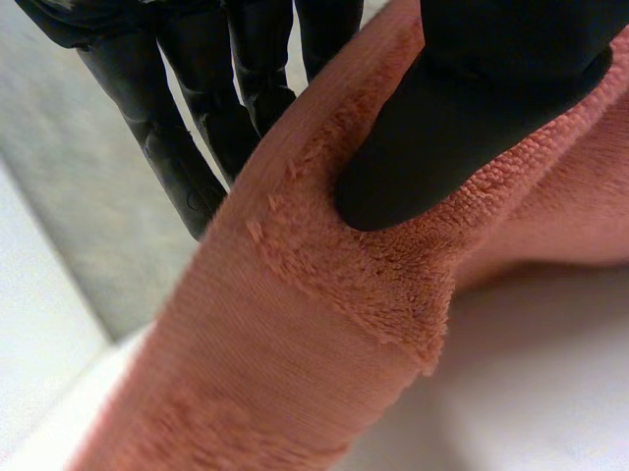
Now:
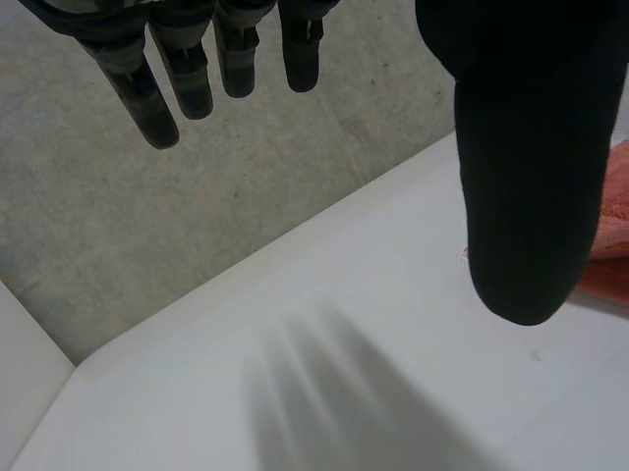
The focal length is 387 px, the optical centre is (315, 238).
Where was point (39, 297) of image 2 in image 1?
[90, 277]
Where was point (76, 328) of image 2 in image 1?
[118, 310]
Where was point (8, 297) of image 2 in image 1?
[63, 273]
